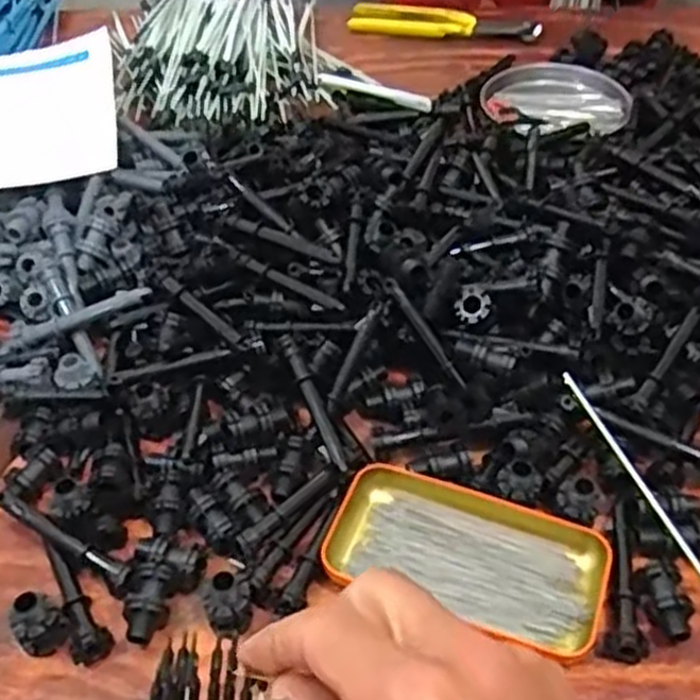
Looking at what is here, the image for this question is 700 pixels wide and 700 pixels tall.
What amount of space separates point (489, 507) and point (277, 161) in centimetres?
31.4

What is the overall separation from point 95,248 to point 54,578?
256 millimetres

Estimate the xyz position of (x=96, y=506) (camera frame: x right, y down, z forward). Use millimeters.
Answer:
(-144, 89, 479)

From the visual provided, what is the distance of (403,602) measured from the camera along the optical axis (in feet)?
0.89

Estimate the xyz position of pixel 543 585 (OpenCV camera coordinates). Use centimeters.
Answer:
(10.6, 12.9, 46.2)

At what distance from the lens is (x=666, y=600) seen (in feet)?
1.41

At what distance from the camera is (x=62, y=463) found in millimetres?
513

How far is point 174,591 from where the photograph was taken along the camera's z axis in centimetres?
45.8

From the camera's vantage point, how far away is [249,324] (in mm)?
561

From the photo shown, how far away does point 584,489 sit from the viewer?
457 millimetres

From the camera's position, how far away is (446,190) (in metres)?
0.65

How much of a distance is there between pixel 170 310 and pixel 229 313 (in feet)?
0.15

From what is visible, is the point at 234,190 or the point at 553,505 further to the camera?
the point at 234,190

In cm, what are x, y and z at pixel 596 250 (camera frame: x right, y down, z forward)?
(17.1, -6.9, 58.5)

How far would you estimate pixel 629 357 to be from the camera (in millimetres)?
536

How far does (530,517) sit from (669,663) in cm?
9.9

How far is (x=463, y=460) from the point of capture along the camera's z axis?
502mm

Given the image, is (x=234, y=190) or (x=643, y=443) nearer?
(x=643, y=443)

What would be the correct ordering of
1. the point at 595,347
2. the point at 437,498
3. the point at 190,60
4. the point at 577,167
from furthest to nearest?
1. the point at 190,60
2. the point at 577,167
3. the point at 595,347
4. the point at 437,498

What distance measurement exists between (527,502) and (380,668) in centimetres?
24.8

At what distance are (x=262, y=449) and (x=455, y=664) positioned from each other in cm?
28.1

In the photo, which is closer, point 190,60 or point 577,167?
point 577,167

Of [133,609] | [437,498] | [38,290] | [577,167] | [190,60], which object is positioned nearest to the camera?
[133,609]
